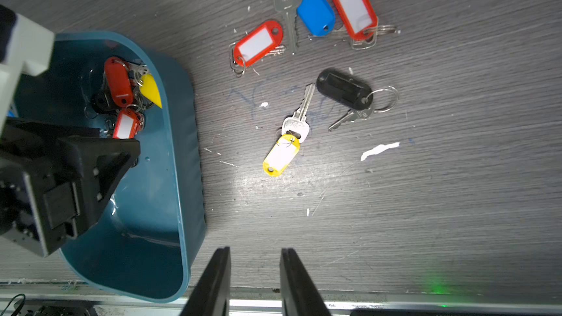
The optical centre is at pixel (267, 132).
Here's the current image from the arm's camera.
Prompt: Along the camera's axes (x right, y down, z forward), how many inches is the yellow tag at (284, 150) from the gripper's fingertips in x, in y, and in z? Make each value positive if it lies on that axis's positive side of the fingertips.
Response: (0.9, -1.4, 4.7)

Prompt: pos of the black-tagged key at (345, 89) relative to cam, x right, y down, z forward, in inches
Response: (2.9, -1.4, 7.4)

